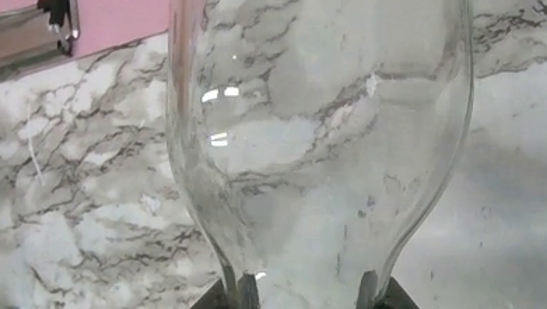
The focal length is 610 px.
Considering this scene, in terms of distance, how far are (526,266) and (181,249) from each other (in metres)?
0.14

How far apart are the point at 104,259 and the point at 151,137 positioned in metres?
0.07

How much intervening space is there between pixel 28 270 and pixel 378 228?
25.6 centimetres

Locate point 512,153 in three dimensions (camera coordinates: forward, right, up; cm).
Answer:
(18.6, 7.6, 0.0)

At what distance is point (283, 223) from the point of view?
11.6 centimetres

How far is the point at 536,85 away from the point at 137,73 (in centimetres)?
16.8

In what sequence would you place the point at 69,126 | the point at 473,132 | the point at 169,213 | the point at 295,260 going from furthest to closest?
the point at 69,126
the point at 169,213
the point at 473,132
the point at 295,260

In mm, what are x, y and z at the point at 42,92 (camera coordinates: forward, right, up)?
(312, -112, 29)

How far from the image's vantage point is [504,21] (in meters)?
0.19

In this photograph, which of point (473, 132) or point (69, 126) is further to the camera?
point (69, 126)

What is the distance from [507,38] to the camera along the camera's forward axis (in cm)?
18.7

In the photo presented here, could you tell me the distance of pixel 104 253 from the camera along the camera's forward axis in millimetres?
291

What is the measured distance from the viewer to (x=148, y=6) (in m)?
0.27

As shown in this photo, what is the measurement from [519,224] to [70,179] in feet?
0.69

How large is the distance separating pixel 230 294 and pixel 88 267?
0.637 feet

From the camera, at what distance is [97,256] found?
0.29 m

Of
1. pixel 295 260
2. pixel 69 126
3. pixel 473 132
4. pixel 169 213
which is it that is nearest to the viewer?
pixel 295 260

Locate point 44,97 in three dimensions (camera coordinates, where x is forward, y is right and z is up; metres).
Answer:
(0.311, -0.111, 0.027)

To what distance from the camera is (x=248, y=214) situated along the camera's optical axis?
0.12m

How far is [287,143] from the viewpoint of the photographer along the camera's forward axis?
11.9 centimetres

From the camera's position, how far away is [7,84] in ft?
1.07

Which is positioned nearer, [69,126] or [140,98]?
[140,98]

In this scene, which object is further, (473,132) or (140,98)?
(140,98)
